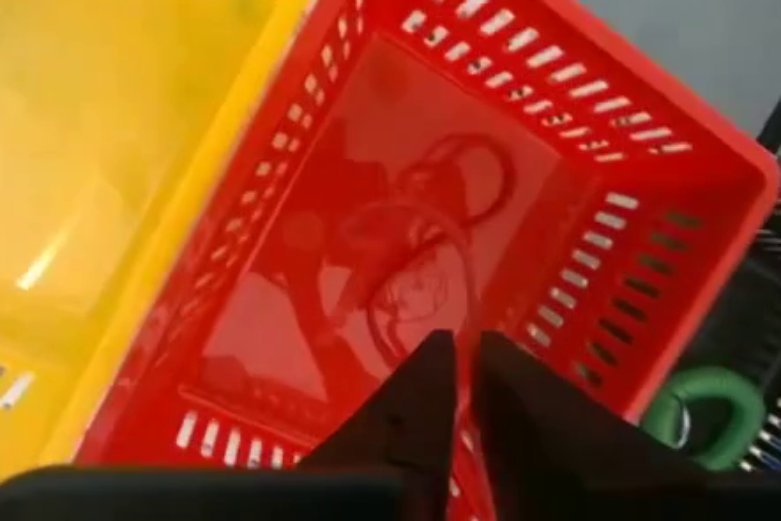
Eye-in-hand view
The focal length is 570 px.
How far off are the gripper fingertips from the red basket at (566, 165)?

3.8 inches

